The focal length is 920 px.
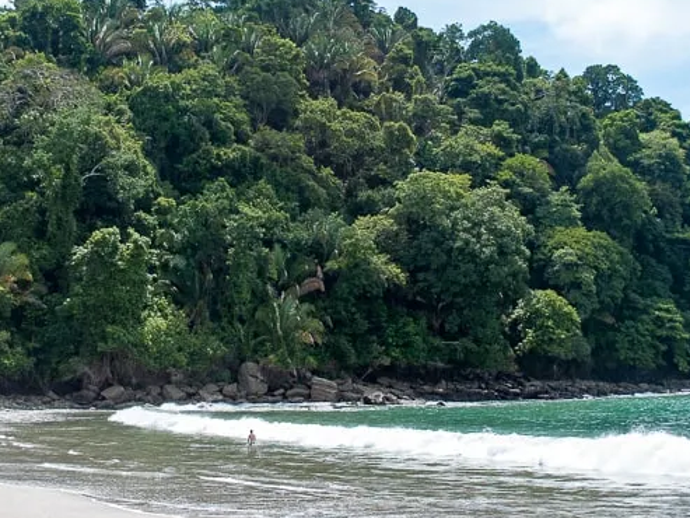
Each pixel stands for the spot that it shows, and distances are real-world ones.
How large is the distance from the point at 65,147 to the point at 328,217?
51.1 ft

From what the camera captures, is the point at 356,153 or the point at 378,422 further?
the point at 356,153

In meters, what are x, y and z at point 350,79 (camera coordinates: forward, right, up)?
(70.07, 0.42, 13.68)

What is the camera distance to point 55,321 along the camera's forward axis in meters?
47.7

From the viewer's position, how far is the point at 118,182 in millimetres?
50706

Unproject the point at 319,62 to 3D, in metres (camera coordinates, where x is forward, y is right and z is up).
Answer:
(68.67, -1.88, 14.67)

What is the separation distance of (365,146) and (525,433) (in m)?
34.3

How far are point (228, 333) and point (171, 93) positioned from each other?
16.1 m

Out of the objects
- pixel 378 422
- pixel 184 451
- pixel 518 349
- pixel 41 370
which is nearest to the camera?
pixel 184 451

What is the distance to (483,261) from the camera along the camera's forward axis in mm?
53657

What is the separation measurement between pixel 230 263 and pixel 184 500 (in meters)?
36.2

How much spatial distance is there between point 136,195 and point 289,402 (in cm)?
1435

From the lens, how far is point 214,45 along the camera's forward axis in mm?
68536

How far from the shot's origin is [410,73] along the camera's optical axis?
74714mm

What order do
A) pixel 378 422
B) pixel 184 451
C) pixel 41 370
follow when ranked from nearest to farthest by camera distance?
1. pixel 184 451
2. pixel 378 422
3. pixel 41 370

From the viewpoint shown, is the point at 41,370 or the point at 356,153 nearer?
the point at 41,370

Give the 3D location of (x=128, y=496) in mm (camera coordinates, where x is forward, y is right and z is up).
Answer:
(14905, -3494, -3818)

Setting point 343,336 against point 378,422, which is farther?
point 343,336

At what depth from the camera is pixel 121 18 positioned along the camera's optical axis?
71.0 metres

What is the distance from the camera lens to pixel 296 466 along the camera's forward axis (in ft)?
66.0

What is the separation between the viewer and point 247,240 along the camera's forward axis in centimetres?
5021

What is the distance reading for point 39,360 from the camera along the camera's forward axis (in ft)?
156

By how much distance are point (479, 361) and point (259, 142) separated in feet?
62.5
